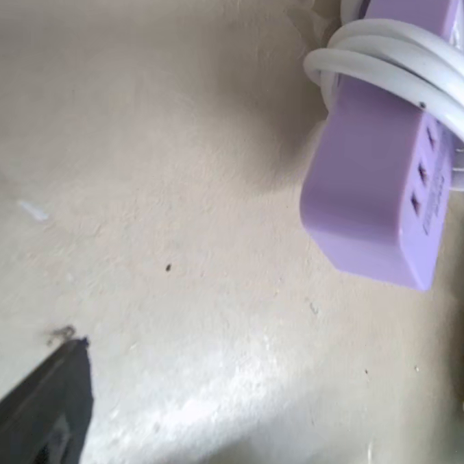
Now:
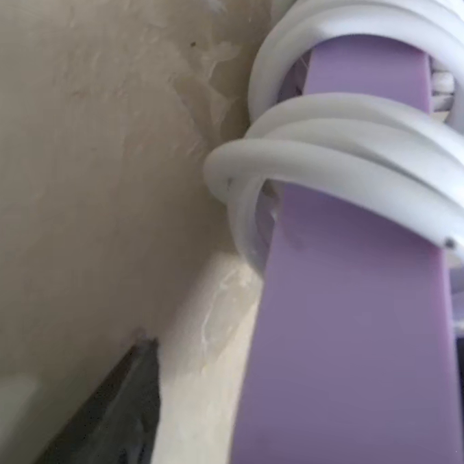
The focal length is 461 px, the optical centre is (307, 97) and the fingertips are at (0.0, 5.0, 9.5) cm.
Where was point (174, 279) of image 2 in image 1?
[293, 131]
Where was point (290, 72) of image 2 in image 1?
[364, 1]
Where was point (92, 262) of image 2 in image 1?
[245, 117]
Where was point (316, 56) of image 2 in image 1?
out of view
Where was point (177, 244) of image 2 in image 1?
[294, 111]
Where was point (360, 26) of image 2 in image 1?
out of view
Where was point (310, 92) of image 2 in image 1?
[367, 17]
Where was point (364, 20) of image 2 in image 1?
out of view
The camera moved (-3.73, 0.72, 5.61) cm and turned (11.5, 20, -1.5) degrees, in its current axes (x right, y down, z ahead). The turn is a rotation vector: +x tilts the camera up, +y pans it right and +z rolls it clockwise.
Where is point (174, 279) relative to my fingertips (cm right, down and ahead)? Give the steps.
Match in image 1: (293, 131)
Lens distortion: small
Corrected for the turn = (293, 131) rotated by (-11.5, -20, 1.5) degrees = (116, 232)
Parallax in x = 116 - 174 = -58 px
Pixels from centre = 116 - 307 = -191 px
Depth = (focal length × move right - pixels from centre × move ahead) / parallax = (461 × (-3.73) - (-191) × 5.61) / (-58) = (-1719.53 - (-1071.51)) / (-58) = -648.02 / (-58) = 11.2 cm
Right of the camera ≈ -3.2 cm
Down from the camera ≈ 4.1 cm
From the fingertips = (right, down, depth) - fingertips = (-3.2, 4.1, 11.2) - (0.0, 5.0, 9.5) = (-3.2, -0.9, 1.7) cm
Between the fingers? no
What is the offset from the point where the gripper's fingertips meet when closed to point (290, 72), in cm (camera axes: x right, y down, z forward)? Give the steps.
Match in image 1: (364, 1)
Lens distortion: small
Corrected for the turn = (364, 1) rotated by (-11.5, -20, 1.5) degrees = (202, 94)
Parallax in x = 202 - 290 = -88 px
Pixels from centre = 202 - 307 = -105 px
Depth = (focal length × move right - pixels from centre × move ahead) / parallax = (461 × (-3.73) - (-105) × 5.61) / (-88) = (-1719.53 - (-589.05)) / (-88) = -1130.48 / (-88) = 12.8 cm
Right of the camera = (x - centre x) × depth / focal length = (290 - 307) × 12.8 / 461 = -0.5 cm
Down from the camera = (y - centre y) × depth / focal length = (72 - 97) × 12.8 / 461 = -0.7 cm
From the fingertips = (right, down, depth) - fingertips = (-0.5, -0.7, 12.8) - (0.0, 5.0, 9.5) = (-0.5, -5.7, 3.3) cm
Between the fingers? no
